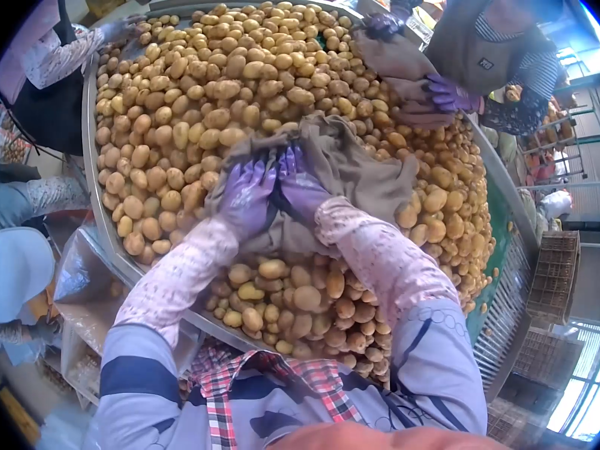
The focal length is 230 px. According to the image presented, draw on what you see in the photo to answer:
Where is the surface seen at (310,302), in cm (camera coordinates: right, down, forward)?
(1.8, 13.8, 39.8)

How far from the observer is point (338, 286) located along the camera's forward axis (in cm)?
42.1

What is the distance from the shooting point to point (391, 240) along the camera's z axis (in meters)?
0.303

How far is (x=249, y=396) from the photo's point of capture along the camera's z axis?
201 mm

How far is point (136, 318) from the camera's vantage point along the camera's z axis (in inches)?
8.04

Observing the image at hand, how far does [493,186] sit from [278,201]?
3.013 feet

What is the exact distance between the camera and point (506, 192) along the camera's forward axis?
2.324 feet

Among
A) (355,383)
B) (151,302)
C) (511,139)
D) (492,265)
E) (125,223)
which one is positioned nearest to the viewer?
(355,383)

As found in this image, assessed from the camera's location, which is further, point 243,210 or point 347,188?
point 347,188

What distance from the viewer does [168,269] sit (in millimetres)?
272

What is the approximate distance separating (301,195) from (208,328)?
309 mm

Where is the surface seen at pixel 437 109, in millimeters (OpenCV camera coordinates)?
(354, -304, 464)

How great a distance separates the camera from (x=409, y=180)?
1.294 ft

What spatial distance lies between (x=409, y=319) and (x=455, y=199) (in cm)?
32.0

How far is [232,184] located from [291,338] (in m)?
0.322

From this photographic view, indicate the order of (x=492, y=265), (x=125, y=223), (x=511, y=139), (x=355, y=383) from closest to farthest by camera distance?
(x=355, y=383) < (x=125, y=223) < (x=492, y=265) < (x=511, y=139)

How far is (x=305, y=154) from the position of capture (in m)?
0.433

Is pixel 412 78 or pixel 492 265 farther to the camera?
pixel 492 265

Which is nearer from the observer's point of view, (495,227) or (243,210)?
(243,210)

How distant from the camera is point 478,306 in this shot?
2.266ft

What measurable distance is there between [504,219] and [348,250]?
2.962 feet

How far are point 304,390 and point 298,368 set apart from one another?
0.200ft

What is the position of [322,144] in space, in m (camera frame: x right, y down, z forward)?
(0.041, -0.152, 0.414)
